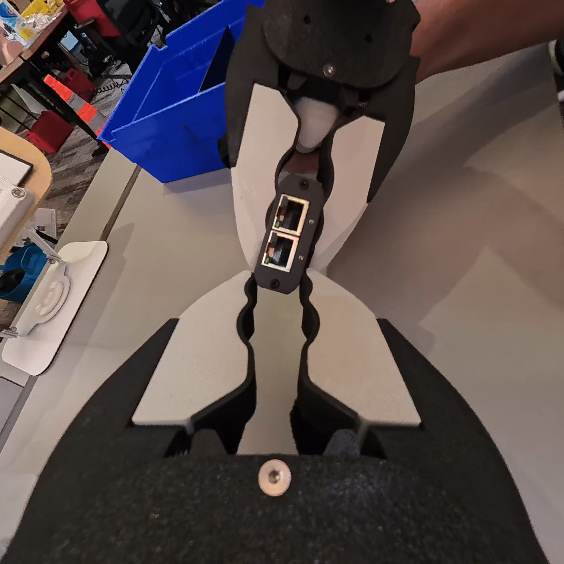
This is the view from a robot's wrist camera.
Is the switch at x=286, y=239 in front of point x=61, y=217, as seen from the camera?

yes

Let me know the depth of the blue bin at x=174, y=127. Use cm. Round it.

34 centimeters

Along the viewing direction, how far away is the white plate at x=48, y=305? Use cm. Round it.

43 centimeters

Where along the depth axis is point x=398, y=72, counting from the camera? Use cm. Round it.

14 centimeters

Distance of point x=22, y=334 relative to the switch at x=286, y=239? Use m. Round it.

0.53 meters

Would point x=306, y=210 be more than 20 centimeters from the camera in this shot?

no

